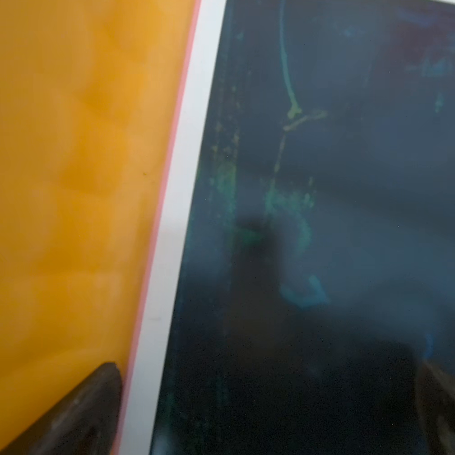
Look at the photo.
Q1. Across and up/down, how far is the tablet from where the TCP is pointing, in mm? Format: JSON Positive means right and up.
A1. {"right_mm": 53, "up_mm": 48}

Q2. Report the distance the tablet lies ahead of the fingertips along the gripper's heading. (Unit: mm) Format: JSON
A2. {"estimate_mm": 33}

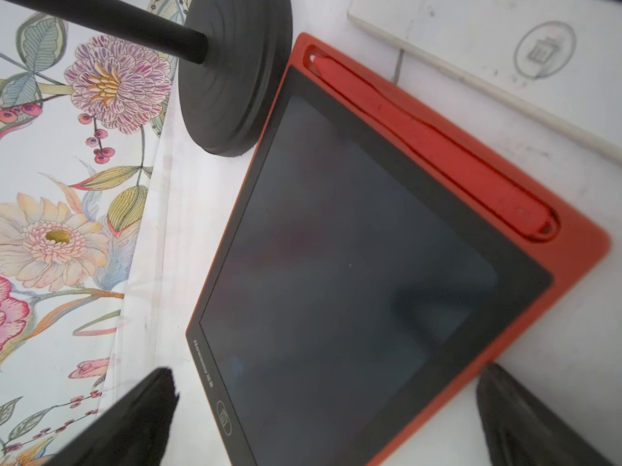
Q3. Across and up/down, how far is the red tablet from where the TCP is pointing, in mm? Format: JSON Count right and up as positive.
A3. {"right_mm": 25, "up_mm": 25}

Q4. Report the distance the red tablet lies ahead of the fingertips along the gripper's heading. (Unit: mm) Format: JSON
A4. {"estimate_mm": 34}

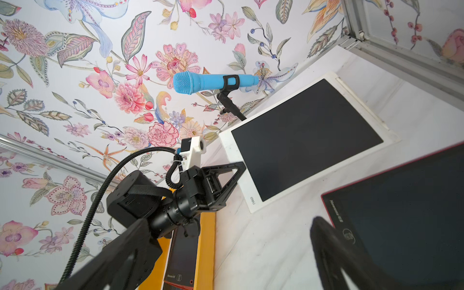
Q5. Across and up/down, how far is the blue microphone from where the TCP is pointing, in mm? Format: JSON Count right and up as positive.
A5. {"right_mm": -82, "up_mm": 32}

Q6. Report the distance the white tablet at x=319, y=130 lies ahead of the fingertips along the gripper's heading. (Unit: mm) Format: JSON
A6. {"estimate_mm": 187}

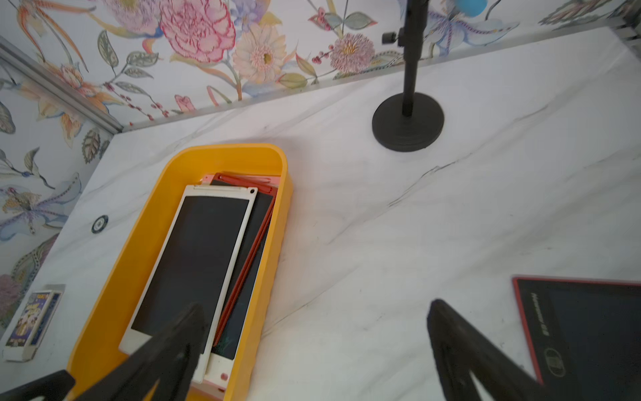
Q7. Across and up/down, how far is the storage box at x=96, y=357 from where the TCP is pointing, in mm? Format: JSON Count right and up as positive.
A7. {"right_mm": -284, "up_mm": -222}

Q8. Report the distance the white-framed tablet at x=190, y=276 lies ahead of the fingertips along the gripper's heading. (Unit: mm) Format: JSON
A8. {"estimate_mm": 192}

